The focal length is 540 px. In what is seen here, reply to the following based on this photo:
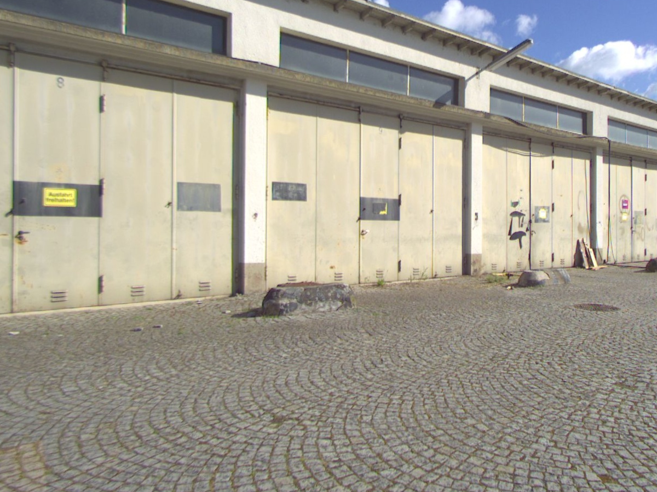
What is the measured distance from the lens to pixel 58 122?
8.34 meters

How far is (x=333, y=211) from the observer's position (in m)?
11.0

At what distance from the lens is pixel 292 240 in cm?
1056

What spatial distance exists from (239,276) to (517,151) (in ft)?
27.8

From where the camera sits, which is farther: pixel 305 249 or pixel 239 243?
pixel 305 249

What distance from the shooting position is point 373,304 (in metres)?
8.74

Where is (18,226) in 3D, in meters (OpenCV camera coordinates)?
(-4.27, -0.28, 8.17)

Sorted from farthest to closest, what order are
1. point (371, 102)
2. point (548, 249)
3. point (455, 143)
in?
point (548, 249)
point (455, 143)
point (371, 102)

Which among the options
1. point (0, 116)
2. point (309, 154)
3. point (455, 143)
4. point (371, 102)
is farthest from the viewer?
point (455, 143)

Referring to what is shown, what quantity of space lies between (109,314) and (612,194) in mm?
15676

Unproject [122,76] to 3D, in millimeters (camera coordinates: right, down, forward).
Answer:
(-3162, -2547, 8793)

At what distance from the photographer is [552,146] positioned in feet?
49.8

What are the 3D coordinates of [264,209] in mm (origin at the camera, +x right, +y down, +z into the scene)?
(-1138, -652, 10029)

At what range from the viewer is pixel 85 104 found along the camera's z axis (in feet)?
28.0

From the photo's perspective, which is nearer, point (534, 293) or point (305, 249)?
point (534, 293)

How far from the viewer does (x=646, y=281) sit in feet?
39.0

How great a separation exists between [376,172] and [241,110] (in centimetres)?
321

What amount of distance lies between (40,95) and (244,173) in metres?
3.18

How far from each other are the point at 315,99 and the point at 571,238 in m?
9.54

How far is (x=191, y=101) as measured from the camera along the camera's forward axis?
940 centimetres

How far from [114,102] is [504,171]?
9528mm

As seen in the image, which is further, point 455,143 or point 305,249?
point 455,143

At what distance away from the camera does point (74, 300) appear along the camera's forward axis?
858 cm
